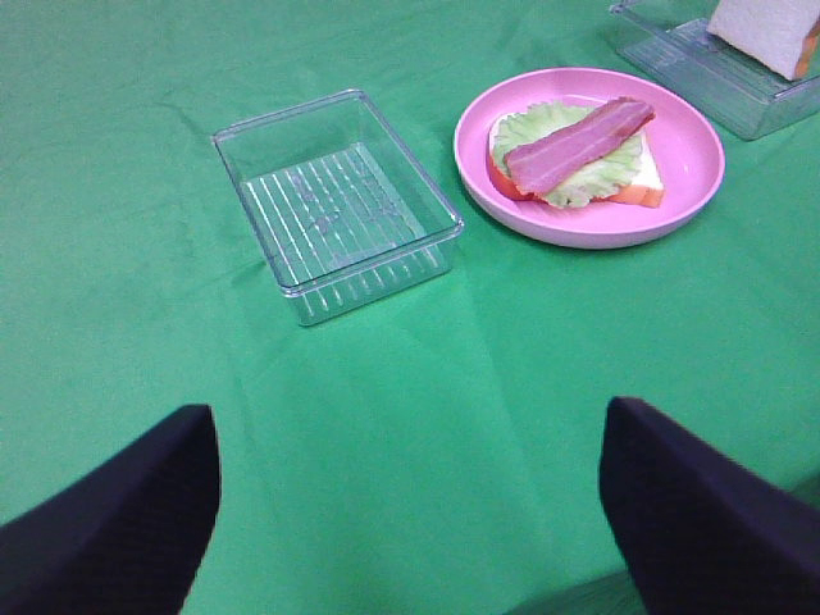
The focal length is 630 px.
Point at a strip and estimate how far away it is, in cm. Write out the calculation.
Pixel: (542, 163)
Endpoints: (512, 180), (652, 110)
Size in pixels = sqrt((652 - 512)^2 + (180 - 110)^2) = 157 px
Real size: about 13.0 cm
Distance from the camera = focal length * real size / size in pixels = 630 * 13.0 / 157 = 52.2 cm
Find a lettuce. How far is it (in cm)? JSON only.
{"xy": [602, 178], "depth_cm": 49.2}
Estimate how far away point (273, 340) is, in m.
0.437
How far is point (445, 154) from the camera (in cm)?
55.7
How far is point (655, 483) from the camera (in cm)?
9.9
